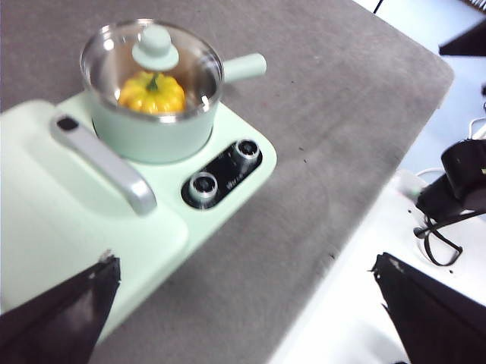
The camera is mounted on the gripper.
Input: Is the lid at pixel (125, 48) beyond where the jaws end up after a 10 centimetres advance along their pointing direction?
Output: yep
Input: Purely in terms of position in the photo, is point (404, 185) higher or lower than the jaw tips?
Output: higher
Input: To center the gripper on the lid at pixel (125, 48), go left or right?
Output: left
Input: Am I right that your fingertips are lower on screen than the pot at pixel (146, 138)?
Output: yep
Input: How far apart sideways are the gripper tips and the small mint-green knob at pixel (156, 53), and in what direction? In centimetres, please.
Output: left 9.8 centimetres
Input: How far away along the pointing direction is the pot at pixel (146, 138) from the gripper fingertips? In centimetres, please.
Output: 26.8 centimetres
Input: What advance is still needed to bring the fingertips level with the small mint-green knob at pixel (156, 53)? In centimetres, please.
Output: 28.2 centimetres
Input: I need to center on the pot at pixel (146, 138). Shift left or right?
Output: left
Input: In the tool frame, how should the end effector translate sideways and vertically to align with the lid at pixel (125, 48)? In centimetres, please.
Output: left 14.7 centimetres; up 7.6 centimetres
